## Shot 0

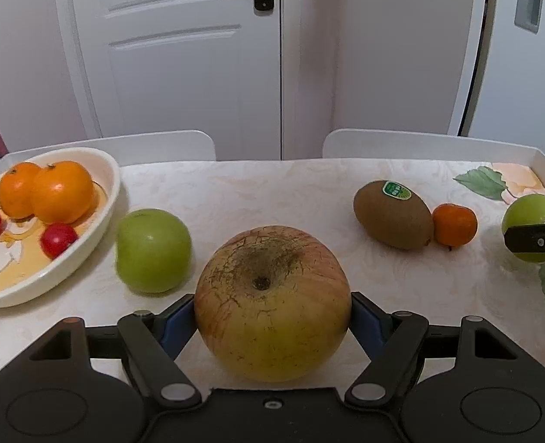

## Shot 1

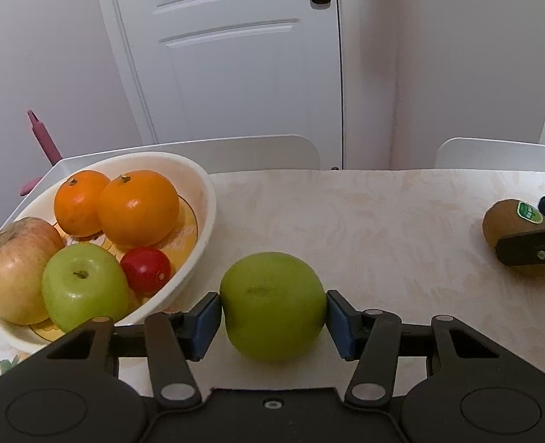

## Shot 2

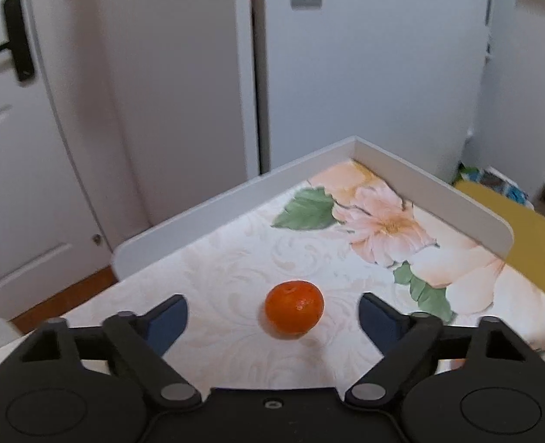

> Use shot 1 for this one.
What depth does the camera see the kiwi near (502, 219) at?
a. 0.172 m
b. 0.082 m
a. 0.172 m
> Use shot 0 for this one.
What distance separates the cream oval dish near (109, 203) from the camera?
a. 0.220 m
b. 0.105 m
a. 0.220 m
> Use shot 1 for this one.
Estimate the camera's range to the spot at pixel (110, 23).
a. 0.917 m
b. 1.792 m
a. 0.917 m
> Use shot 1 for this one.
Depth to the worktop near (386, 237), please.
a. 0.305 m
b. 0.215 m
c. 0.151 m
b. 0.215 m
